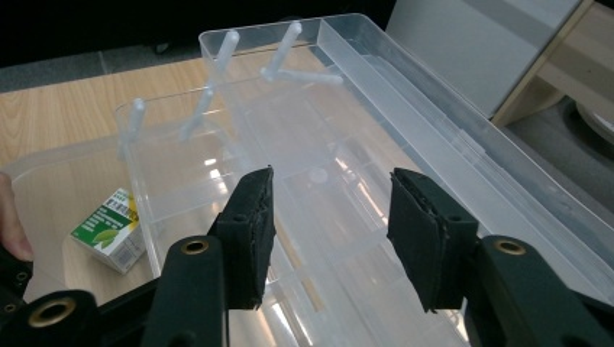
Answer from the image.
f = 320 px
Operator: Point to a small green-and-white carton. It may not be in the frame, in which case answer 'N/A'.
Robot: [112, 226]
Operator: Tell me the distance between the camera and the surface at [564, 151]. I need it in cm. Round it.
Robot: 133 centimeters.
